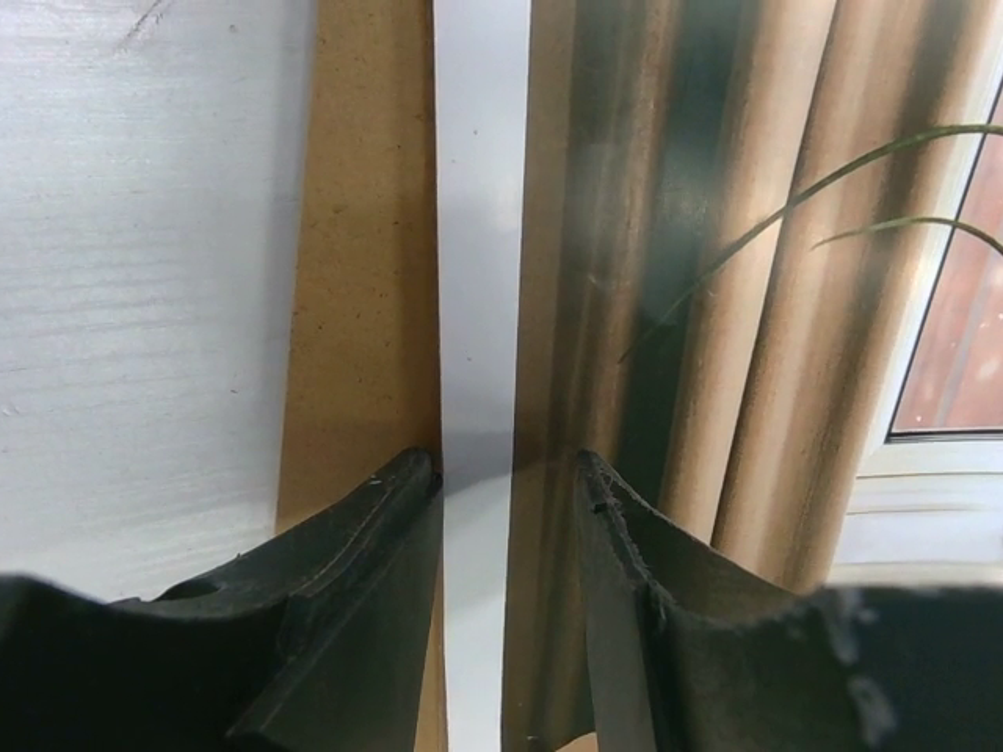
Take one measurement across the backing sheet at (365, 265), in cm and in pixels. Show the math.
Actual size ≈ 2.5 cm
Opposite edges: (300, 261), (436, 270)
Apparent size = √((436 − 300)² + (270 − 261)²) = 136 px
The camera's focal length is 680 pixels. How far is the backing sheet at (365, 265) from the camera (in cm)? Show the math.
Depth = focal length × actual size ÷ apparent size = 680 × 2.5 ÷ 136 = 12.5 cm
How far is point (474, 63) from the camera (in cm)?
11.4
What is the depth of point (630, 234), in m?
0.135
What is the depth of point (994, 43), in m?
0.141
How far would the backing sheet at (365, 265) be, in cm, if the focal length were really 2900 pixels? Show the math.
Depth = focal length × actual size ÷ apparent size = 2900 × 2.5 ÷ 136 = 53.3 cm
